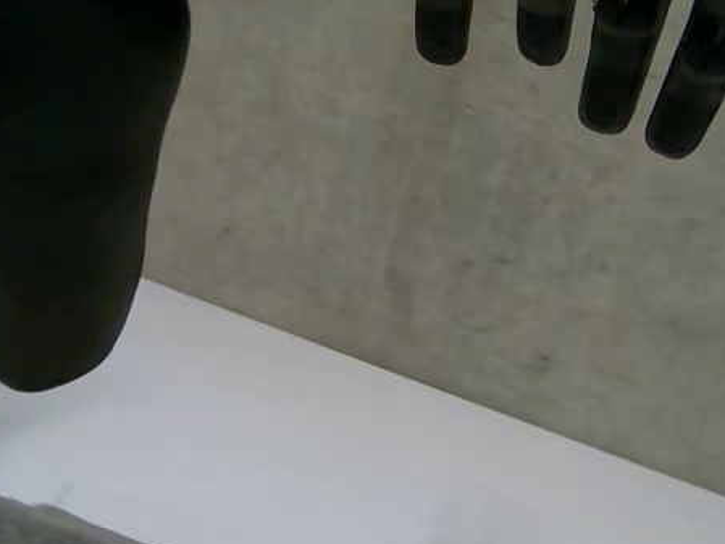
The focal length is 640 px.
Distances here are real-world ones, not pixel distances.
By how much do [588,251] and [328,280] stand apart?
30.4 cm

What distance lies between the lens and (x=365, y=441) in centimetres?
58.8

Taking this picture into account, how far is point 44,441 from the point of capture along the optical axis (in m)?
0.499

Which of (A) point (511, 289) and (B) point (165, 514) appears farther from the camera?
(A) point (511, 289)

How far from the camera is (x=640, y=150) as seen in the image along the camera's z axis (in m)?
0.616

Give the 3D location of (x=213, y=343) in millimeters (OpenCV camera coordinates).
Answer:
(-165, 80, 727)

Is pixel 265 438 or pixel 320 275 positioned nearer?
pixel 265 438

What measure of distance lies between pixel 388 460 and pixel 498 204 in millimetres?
295

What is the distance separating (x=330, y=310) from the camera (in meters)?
0.779

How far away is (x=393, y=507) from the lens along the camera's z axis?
501 mm

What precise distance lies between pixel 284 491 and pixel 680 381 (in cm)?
41.6

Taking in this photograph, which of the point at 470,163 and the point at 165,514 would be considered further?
the point at 470,163

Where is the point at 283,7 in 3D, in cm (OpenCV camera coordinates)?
(-8.9, -30.3, 74.5)

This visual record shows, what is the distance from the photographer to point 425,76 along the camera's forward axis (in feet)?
2.268

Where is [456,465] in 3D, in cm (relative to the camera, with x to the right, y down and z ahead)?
(8.7, 17.9, 57.9)

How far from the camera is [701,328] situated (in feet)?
2.018

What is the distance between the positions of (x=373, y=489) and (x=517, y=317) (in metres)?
0.268

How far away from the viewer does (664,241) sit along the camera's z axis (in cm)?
61.8

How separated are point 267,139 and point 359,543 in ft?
1.613

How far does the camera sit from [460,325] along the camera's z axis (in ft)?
2.348

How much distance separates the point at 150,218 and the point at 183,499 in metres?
0.485
